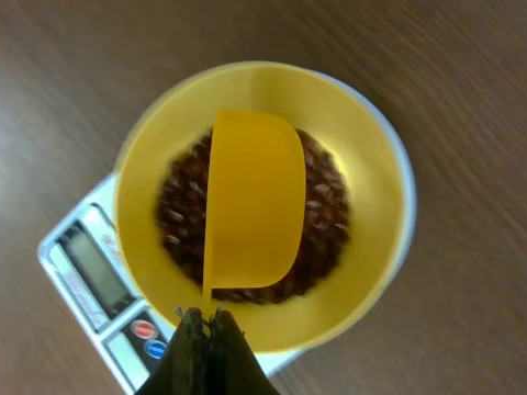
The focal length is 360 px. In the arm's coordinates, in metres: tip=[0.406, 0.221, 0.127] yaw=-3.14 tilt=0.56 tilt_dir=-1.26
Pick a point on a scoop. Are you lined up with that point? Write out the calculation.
Scoop: at (256, 192)
Where the gripper would land: (245, 284)
Offset right in the picture ≈ 0.012 m
Offset up in the picture ≈ 0.037 m
Picture right, in the arm's axes = (cos(yaw), sin(yaw)) = (cos(-3.14), sin(-3.14)) = (-1.000, -0.002)
Picture up, in the arm's axes = (-sin(yaw), cos(yaw)) = (0.002, -1.000)
Move = offset right × picture right + offset up × picture up = 0.012 × (-1.000, -0.002) + 0.037 × (0.002, -1.000) = (-0.012, -0.037) m
Target = tip + move = (0.406, 0.221) + (-0.012, -0.037) = (0.394, 0.184) m
Distance to move = √((-0.012)² + (-0.037)²) = 0.039 m
Lined up (within 0.02 m)? 0.039 ≥ 0.02, so no
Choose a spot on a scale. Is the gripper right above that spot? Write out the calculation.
Scale: at (130, 334)
Where the gripper would land: (245, 284)
Offset right in the picture ≈ -0.076 m
Offset up in the picture ≈ -0.038 m
Picture right, in the arm's axes = (cos(yaw), sin(yaw)) = (cos(-3.14), sin(-3.14)) = (-1.000, -0.002)
Picture up, in the arm's axes = (-sin(yaw), cos(yaw)) = (0.002, -1.000)
Move = offset right × picture right + offset up × picture up = -0.076 × (-1.000, -0.002) + (-0.038) × (0.002, -1.000) = (0.076, 0.038) m
Target = tip + move = (0.406, 0.221) + (0.076, 0.038) = (0.482, 0.259) m
Distance to move = √(0.076² + 0.038²) = 0.085 m
Lined up (within 0.02 m)? 0.085 ≥ 0.02, so no
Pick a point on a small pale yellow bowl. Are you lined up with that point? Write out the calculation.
Small pale yellow bowl: at (283, 89)
Where the gripper would land: (245, 284)
Offset right in the picture ≈ 0.020 m
Offset up in the picture ≈ 0.089 m
Picture right, in the arm's axes = (cos(yaw), sin(yaw)) = (cos(-3.14), sin(-3.14)) = (-1.000, -0.002)
Picture up, in the arm's axes = (-sin(yaw), cos(yaw)) = (0.002, -1.000)
Move = offset right × picture right + offset up × picture up = 0.020 × (-1.000, -0.002) + 0.089 × (0.002, -1.000) = (-0.020, -0.089) m
Target = tip + move = (0.406, 0.221) + (-0.020, -0.089) = (0.386, 0.132) m
Distance to move = √((-0.020)² + (-0.089)²) = 0.091 m
Lined up (within 0.02 m)? 0.091 ≥ 0.02, so no
